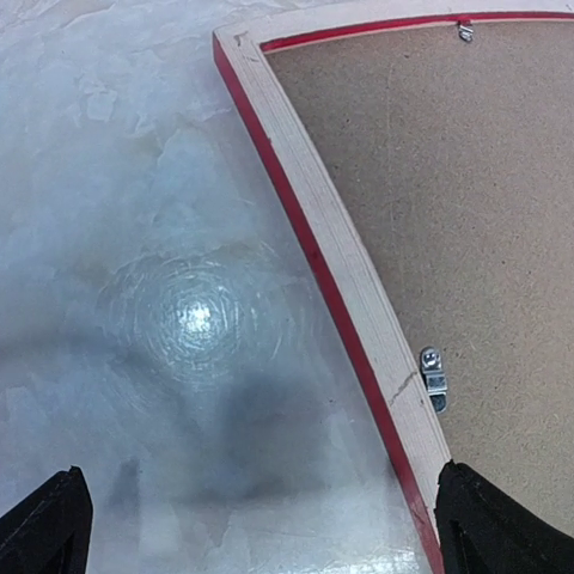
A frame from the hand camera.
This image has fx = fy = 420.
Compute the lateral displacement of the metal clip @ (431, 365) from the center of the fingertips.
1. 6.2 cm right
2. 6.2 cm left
1

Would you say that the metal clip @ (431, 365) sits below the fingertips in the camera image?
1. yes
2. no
2

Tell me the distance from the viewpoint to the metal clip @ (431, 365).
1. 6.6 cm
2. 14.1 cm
2

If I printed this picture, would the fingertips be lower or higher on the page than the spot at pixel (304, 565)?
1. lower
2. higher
2

